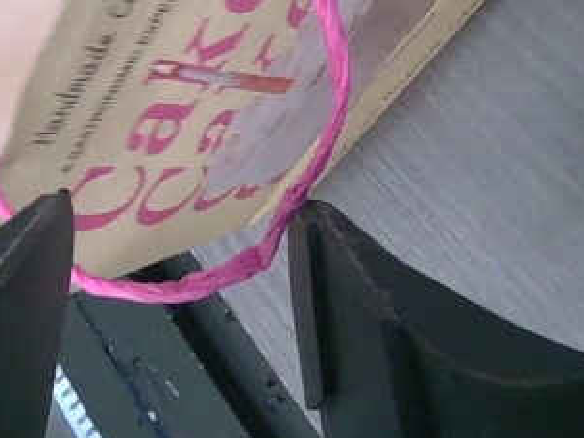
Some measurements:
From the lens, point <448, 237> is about 0.406 m away.
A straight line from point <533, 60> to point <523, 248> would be 0.092 m long.
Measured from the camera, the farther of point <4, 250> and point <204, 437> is point <204, 437>.
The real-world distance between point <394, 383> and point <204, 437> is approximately 0.434 m.
